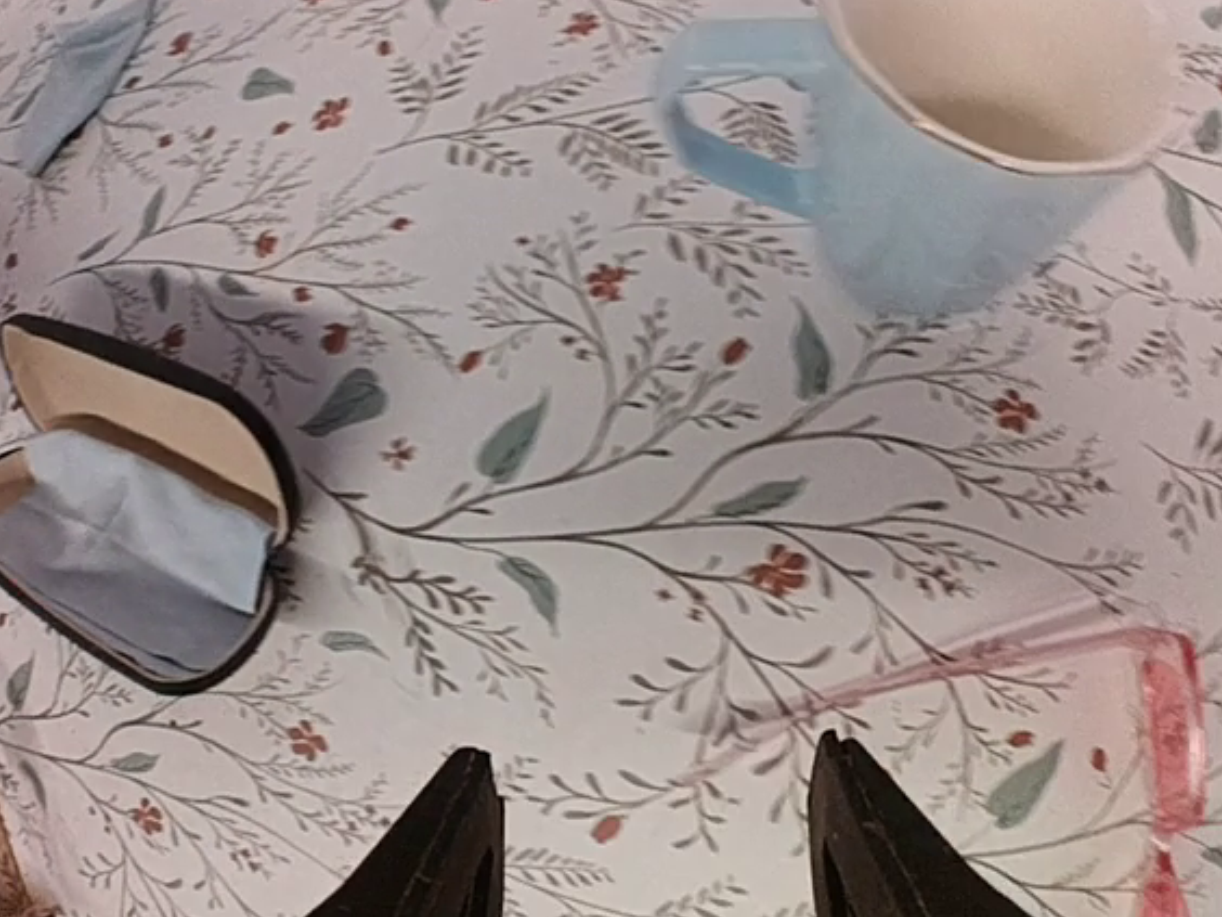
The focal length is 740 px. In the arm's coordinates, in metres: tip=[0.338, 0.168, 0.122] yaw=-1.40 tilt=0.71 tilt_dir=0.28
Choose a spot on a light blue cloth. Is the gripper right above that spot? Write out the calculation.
Light blue cloth: pixel (128, 551)
Where the gripper would land: (689, 683)
Error right in the picture ≈ -0.189 m
Error up in the picture ≈ 0.034 m
Picture right, in the arm's axes = (cos(yaw), sin(yaw)) = (cos(-1.40), sin(-1.40)) = (0.170, -0.985)
Picture up, in the arm's axes = (-sin(yaw), cos(yaw)) = (0.985, 0.170)
Move = error right · picture right + error up · picture up = -0.189 · (0.170, -0.985) + 0.034 · (0.985, 0.170) = (0.001, 0.192) m
New position = tip + move = (0.338, 0.168) + (0.001, 0.192) = (0.339, 0.360) m
Distance to move = √(0.001² + 0.192²) = 0.192 m
Lined up (within 0.02 m)? 0.192 ≥ 0.02, so no
